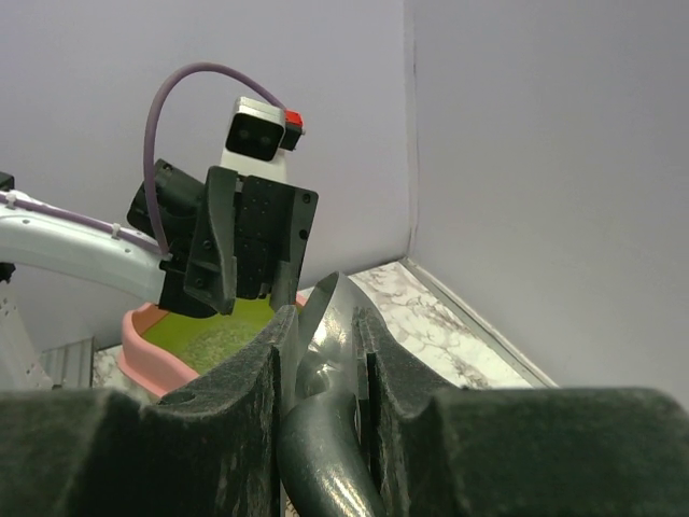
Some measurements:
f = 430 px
- More than 0.4 m between the camera and the spot at (391, 208)?
- Yep
- Depth to the spot at (642, 287), please.
- 0.550 m
- What's the camera depth reading for the spot at (0, 281)?
- 0.471 m
- I want to know how far the spot at (45, 210) is from the camera.
- 0.417 m
- Range to the spot at (498, 215)?
- 0.764 m
- Tell me how far into the scene the spot at (367, 484) sits, measured from the camera.
- 0.095 m
- Depth of the spot at (159, 301) from the viewer?
- 0.440 m
